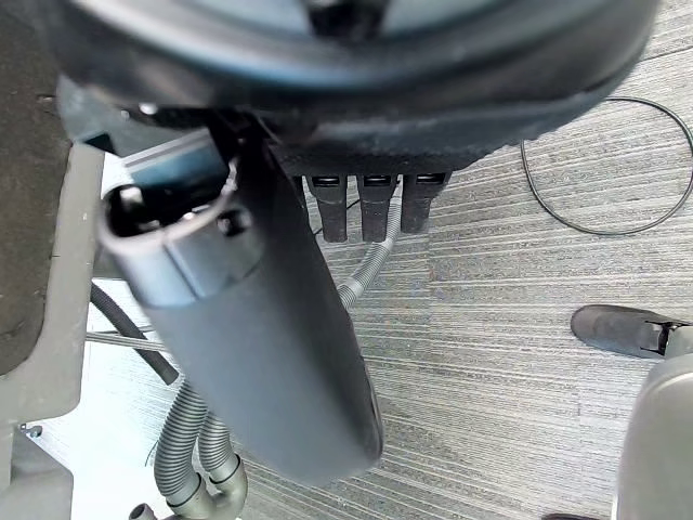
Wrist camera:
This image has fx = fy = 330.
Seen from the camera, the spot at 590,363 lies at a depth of 52.0 centimetres.
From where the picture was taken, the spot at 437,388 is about 65.2 centimetres away.
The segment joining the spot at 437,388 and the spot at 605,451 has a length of 27.2 centimetres.
